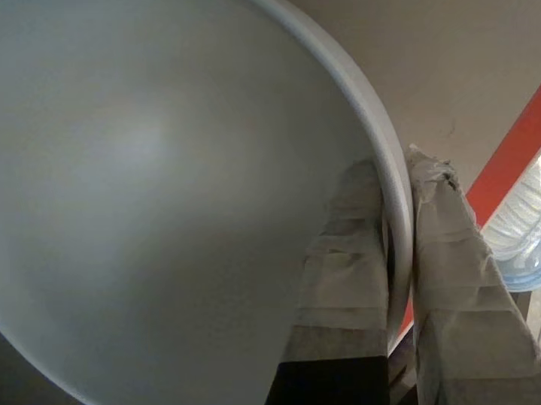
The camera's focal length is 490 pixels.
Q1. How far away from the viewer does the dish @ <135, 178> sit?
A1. approximately 15.4 cm

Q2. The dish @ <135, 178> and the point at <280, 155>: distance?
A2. approximately 4.6 cm

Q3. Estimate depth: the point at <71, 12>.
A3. approximately 12.1 cm

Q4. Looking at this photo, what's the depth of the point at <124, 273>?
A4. approximately 15.8 cm

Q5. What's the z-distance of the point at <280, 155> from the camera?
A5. approximately 14.0 cm

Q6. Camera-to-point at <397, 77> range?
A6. approximately 13.0 cm

